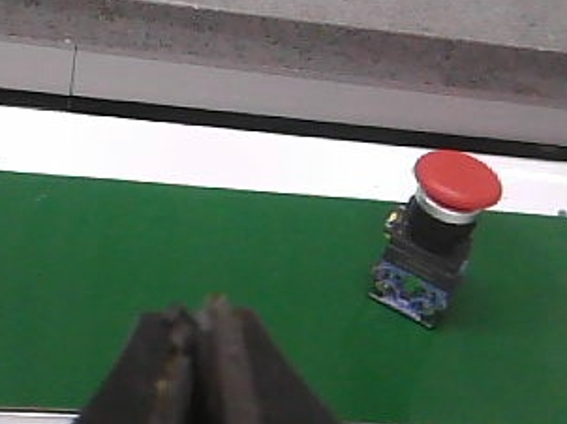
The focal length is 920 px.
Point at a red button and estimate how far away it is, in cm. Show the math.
Position in the image: (460, 182)
Endpoints: (419, 181), (498, 181)
Span in the image = 498 − 419 = 79 px
Real span ≈ 3.6 cm
Depth = focal length × real span ÷ span in the image = 920 × 3.6 ÷ 79 = 41.9 cm
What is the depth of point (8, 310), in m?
0.395
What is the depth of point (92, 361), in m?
0.381
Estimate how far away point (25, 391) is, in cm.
36.3
